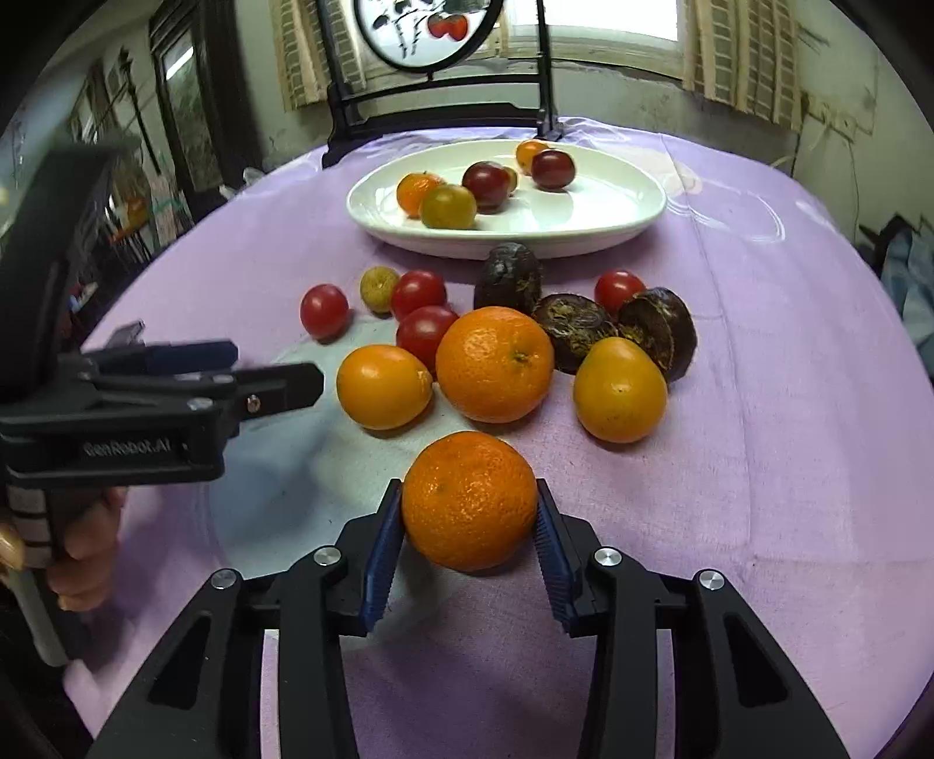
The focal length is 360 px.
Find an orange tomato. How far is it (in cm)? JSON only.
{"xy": [413, 188], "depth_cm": 23.9}
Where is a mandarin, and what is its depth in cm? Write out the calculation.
Position in the image: (494, 359)
Endpoints: (437, 353), (551, 376)
Size in pixels = sqrt((551 - 437)^2 + (376 - 353)^2) = 116 px
Real size: about 4.4 cm
Distance from the camera = focal length * real size / size in pixels = 360 * 4.4 / 116 = 13.7 cm
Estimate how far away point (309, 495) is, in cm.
13.7
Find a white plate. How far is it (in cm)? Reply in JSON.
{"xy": [611, 201], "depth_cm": 25.6}
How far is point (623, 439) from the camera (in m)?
0.126
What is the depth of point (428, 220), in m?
0.219
